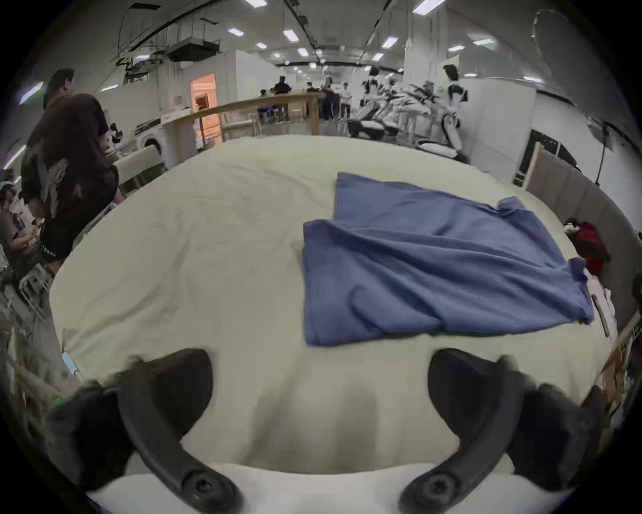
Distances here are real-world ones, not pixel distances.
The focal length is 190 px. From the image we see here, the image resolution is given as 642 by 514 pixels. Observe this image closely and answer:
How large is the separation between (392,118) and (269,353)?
5.19 meters

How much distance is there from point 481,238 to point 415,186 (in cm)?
18.7

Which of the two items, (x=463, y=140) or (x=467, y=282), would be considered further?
(x=463, y=140)

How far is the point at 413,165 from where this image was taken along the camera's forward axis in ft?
1.79

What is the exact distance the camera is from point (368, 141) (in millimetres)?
823

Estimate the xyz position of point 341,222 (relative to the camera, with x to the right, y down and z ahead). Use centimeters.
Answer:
(2.9, -5.0, 26.1)

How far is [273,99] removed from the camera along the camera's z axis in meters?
1.24

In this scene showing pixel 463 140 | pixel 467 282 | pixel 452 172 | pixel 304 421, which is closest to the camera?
pixel 304 421

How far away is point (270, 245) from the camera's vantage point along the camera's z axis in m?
0.23

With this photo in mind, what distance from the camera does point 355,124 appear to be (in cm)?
289.9

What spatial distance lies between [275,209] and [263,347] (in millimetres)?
215

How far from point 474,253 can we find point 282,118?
21.980 feet

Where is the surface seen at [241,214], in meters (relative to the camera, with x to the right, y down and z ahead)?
(-0.127, -0.069, 0.282)

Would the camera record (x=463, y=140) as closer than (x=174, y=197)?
No

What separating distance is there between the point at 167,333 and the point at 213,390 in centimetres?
7.8

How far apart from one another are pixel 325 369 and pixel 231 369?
7.4 centimetres

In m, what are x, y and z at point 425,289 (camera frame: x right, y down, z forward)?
(0.103, 0.032, 0.169)

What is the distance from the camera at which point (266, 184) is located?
36.9 cm

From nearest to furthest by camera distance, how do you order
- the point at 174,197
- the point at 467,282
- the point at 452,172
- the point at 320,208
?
1. the point at 467,282
2. the point at 320,208
3. the point at 174,197
4. the point at 452,172

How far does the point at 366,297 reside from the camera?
163 mm

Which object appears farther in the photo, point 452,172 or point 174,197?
point 452,172

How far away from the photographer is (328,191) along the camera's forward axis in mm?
342

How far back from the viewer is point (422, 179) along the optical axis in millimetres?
445
